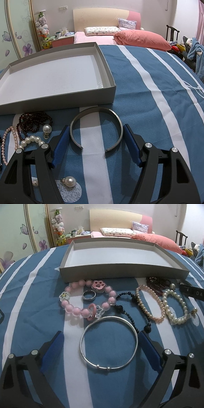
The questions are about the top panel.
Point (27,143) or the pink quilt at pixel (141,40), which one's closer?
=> Point (27,143) is in front.
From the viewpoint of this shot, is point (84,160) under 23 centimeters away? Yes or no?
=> yes
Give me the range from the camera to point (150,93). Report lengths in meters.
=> Its depth is about 0.166 meters.
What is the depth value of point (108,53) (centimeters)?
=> About 26.8 centimeters from the camera.
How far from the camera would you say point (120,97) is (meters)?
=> Close to 0.158 meters.
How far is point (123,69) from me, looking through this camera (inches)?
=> Estimated at 8.3 inches.
